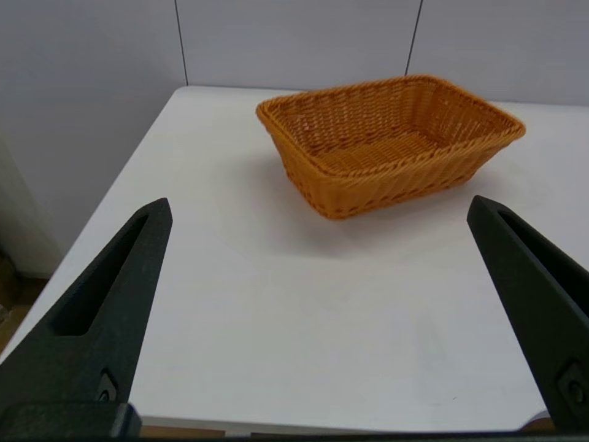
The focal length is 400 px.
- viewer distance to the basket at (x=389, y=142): 60.1 centimeters.
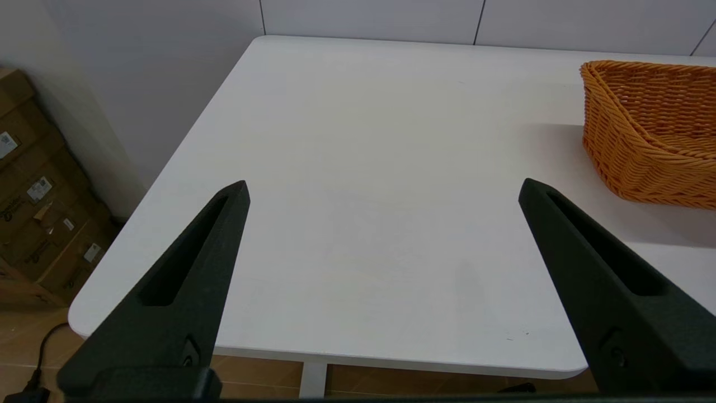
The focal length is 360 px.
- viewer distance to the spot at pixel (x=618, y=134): 36.2 centimeters.
